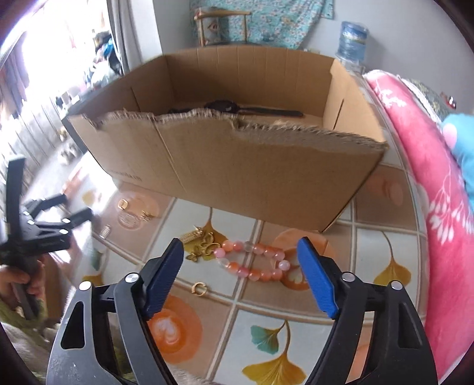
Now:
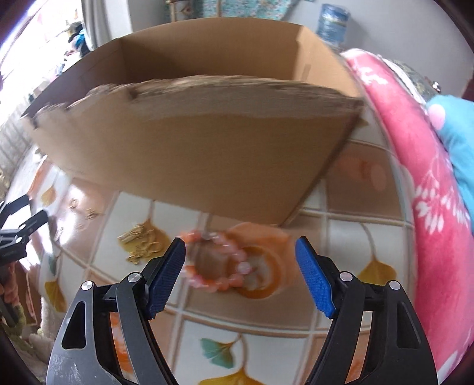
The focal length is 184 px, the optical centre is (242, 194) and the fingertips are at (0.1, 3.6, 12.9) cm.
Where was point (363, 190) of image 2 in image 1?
[384, 205]
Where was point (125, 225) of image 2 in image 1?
[183, 227]
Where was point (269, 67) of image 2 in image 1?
[306, 93]
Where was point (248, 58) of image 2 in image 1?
[287, 84]
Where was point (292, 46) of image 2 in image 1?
[326, 77]
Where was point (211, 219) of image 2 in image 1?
[263, 225]
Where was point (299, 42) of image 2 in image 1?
[332, 74]
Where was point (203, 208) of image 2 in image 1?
[257, 216]
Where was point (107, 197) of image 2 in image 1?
[162, 201]
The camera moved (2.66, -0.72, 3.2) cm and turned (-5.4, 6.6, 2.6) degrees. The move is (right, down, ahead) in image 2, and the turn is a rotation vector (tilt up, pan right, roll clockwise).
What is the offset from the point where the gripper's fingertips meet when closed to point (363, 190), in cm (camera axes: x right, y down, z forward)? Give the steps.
Same point in image 1: (384, 205)
Lens distortion: too large to triangulate
Depth ≈ 15.9 cm
Right of the camera ≈ 12.5 cm
Down from the camera ≈ -0.4 cm
Offset = (right, down, depth) - fingertips = (12.5, -0.4, 15.9) - (0.1, 3.6, 12.9) = (12.4, -4.0, 3.0) cm
If I closed now, would that point be between the fingertips? no
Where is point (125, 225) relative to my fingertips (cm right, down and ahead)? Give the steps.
Same point in image 1: (183, 227)
Lens distortion: too large to triangulate
Depth ≈ 13.5 cm
Right of the camera ≈ -10.2 cm
Down from the camera ≈ 2.7 cm
Offset = (right, down, depth) - fingertips = (-10.2, 2.7, 13.5) - (0.1, 3.6, 12.9) = (-10.3, -0.9, 0.6) cm
If I closed now, would that point be between the fingertips? no
